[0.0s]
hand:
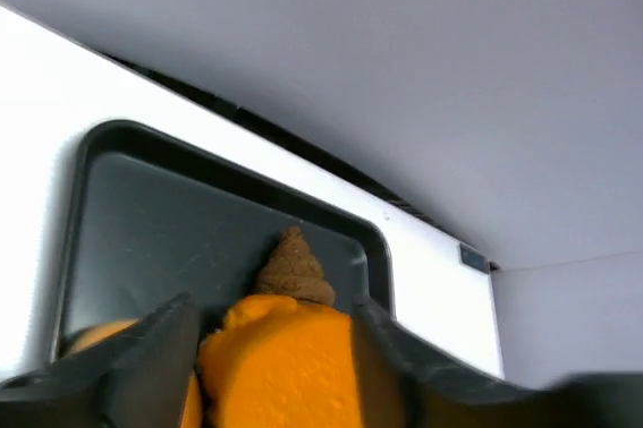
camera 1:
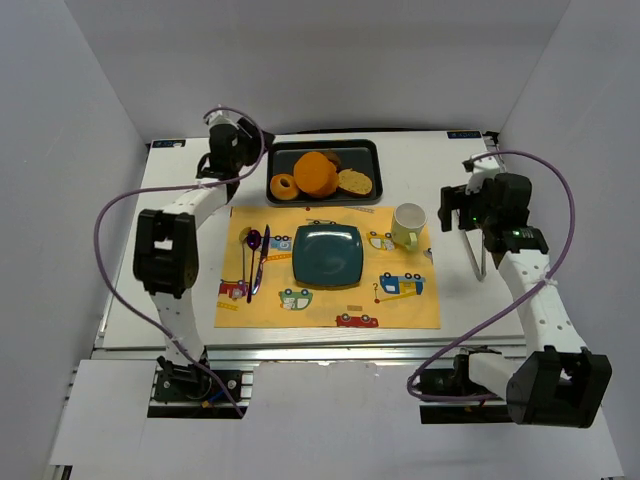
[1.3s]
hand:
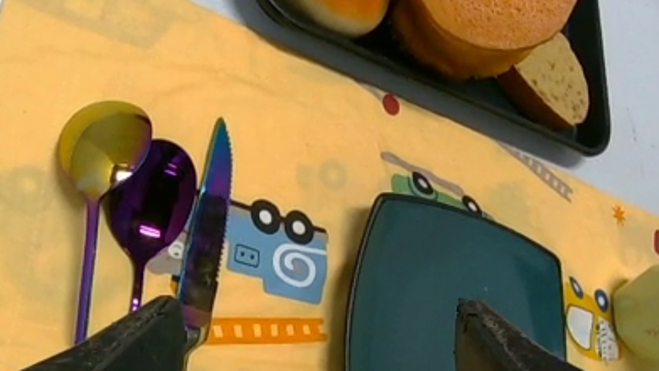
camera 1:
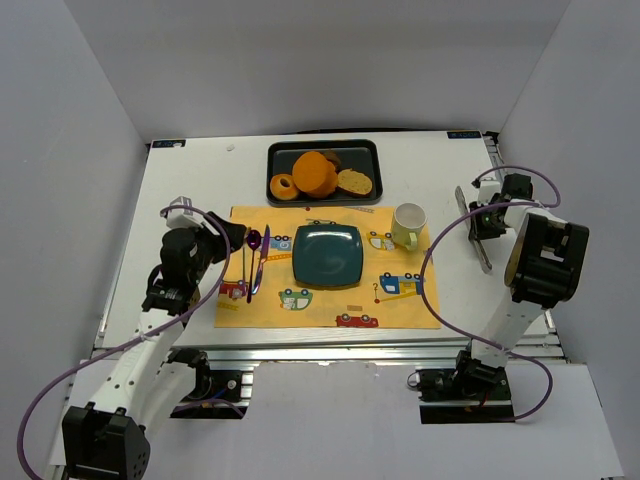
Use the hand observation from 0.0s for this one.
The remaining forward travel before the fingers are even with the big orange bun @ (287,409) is 1.3 cm.
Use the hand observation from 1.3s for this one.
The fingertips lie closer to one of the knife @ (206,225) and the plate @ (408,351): the knife.
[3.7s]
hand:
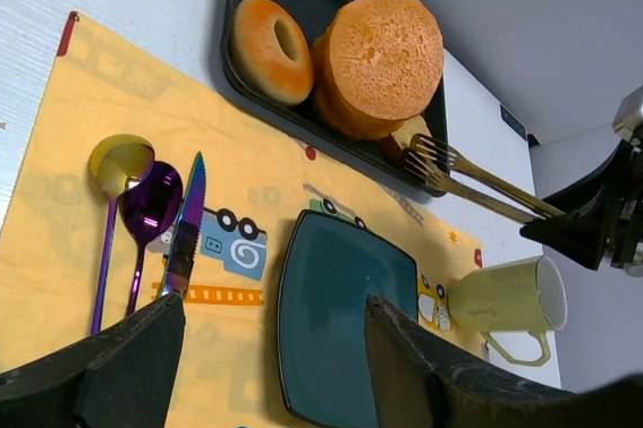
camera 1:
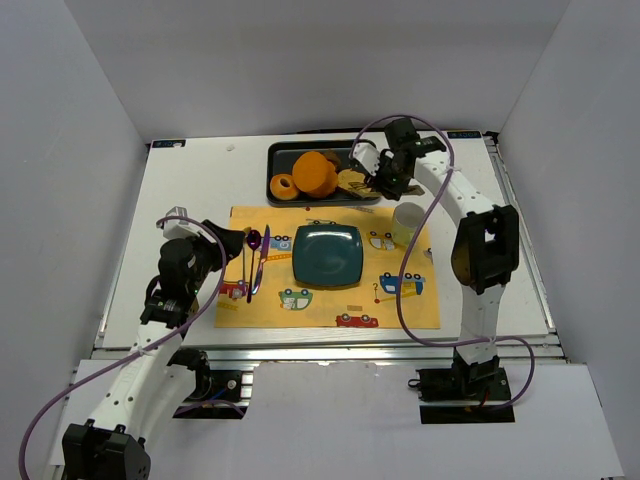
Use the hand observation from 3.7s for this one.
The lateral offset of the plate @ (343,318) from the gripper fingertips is 5.3 cm right.
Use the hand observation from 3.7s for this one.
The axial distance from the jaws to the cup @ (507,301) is 18.4 cm.
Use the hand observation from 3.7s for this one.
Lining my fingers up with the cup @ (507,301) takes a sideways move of 24.1 cm right.
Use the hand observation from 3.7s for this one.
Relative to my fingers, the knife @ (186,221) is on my left.
